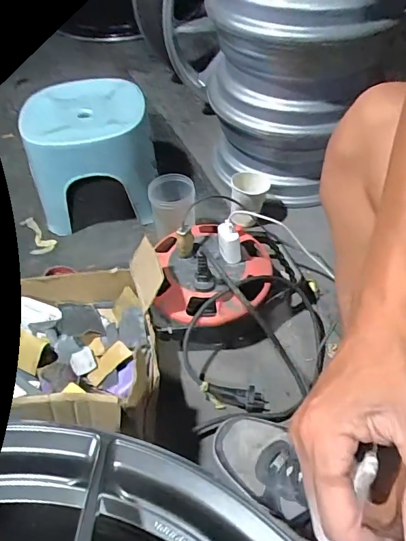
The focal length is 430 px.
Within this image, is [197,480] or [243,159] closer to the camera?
[197,480]

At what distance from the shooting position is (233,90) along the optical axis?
32.60 inches

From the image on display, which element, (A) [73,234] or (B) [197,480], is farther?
(A) [73,234]

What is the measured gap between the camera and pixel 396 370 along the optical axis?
0.755 ft

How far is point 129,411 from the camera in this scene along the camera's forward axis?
0.463 metres

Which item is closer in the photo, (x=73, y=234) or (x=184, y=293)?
(x=184, y=293)

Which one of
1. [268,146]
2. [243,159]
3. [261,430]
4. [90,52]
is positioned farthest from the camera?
[90,52]

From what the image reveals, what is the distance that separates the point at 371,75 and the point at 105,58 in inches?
41.82

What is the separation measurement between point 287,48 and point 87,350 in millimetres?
563

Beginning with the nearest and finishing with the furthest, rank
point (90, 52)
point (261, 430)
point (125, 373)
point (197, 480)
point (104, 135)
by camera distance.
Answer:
1. point (197, 480)
2. point (261, 430)
3. point (125, 373)
4. point (104, 135)
5. point (90, 52)

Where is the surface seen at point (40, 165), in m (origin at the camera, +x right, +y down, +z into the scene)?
(-0.289, -0.186, 0.773)

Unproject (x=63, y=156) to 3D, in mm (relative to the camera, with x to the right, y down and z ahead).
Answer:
(-240, -196, 748)

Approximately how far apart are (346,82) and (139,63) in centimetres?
100.8

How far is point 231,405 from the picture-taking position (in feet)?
2.028

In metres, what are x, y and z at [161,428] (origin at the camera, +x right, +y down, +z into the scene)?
(-0.056, 0.216, 0.595)

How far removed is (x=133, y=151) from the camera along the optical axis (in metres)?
0.779

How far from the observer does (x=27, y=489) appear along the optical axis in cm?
36.4

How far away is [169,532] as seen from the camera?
0.362 meters

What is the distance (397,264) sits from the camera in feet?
0.842

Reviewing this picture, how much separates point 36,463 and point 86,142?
529 mm

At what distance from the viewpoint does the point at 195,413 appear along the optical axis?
2.028 ft

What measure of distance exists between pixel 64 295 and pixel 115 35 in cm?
114.6
